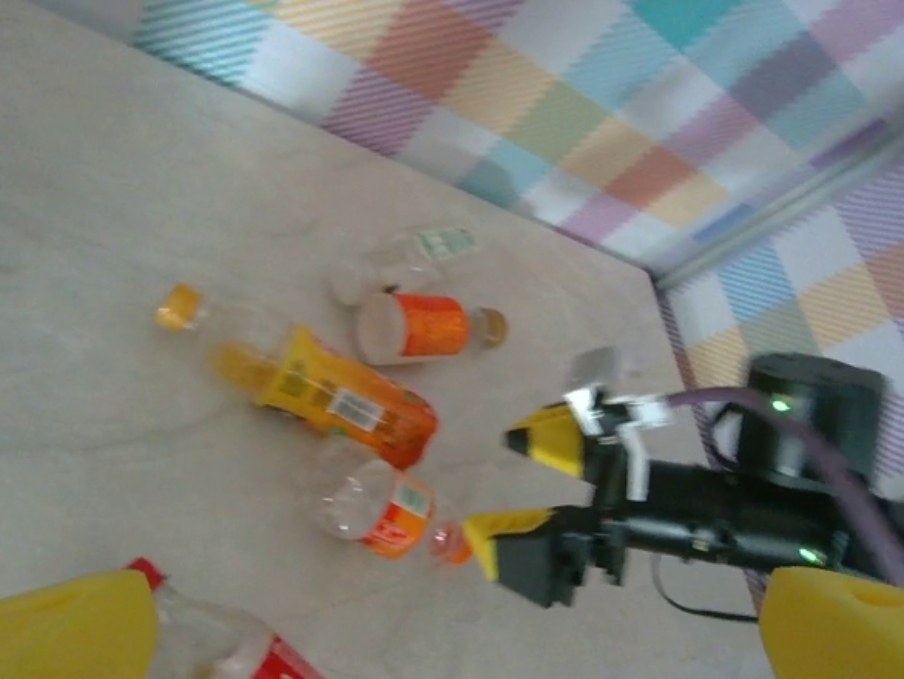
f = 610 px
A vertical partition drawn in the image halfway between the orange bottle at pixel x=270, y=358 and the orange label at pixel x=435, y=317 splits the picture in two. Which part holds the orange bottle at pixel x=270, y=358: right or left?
Left.
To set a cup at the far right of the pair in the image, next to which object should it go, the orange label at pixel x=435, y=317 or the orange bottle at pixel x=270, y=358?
The orange label.
